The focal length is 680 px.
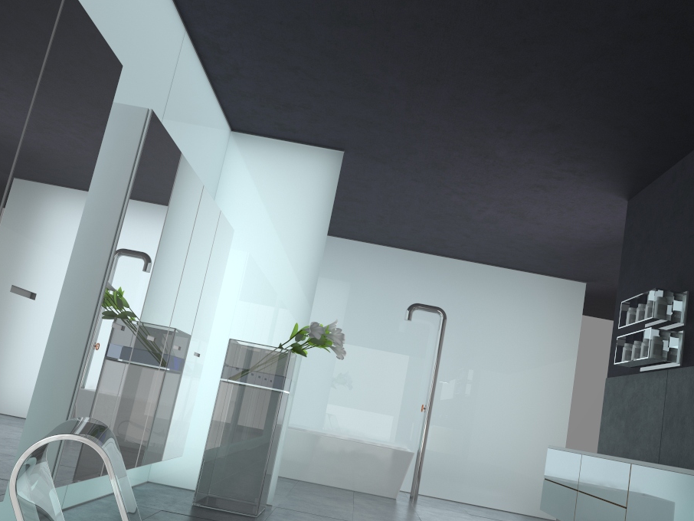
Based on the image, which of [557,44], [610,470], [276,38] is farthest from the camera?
[276,38]

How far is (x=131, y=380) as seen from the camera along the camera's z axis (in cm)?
456

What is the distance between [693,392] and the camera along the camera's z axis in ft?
16.3

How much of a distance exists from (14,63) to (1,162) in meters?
0.38

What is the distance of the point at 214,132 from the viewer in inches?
273

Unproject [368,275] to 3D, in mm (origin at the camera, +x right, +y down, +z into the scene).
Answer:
(345, 245, 11062)

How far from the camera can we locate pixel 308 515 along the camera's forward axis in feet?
21.4

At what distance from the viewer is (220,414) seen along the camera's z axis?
6.08 metres

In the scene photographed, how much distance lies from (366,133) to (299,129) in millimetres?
737

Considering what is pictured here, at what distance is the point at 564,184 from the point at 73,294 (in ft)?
17.0

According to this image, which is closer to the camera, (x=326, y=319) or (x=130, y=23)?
(x=130, y=23)

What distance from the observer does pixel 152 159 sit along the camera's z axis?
4239 millimetres

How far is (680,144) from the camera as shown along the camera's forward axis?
19.0 feet

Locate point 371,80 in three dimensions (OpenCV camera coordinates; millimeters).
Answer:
(206, -1521, 5809)

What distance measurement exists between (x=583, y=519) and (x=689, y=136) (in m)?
3.24

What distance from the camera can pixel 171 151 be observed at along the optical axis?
4.57 meters

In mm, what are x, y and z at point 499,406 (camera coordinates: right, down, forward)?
(2406, 2297, 10567)

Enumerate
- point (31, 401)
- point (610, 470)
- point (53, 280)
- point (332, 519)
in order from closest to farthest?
point (53, 280) < point (31, 401) < point (610, 470) < point (332, 519)

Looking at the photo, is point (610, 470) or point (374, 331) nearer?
point (610, 470)

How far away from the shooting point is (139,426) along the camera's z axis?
491 cm

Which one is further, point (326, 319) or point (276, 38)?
point (326, 319)

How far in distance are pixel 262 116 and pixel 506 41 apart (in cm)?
293

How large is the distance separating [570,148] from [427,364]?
5.24 m
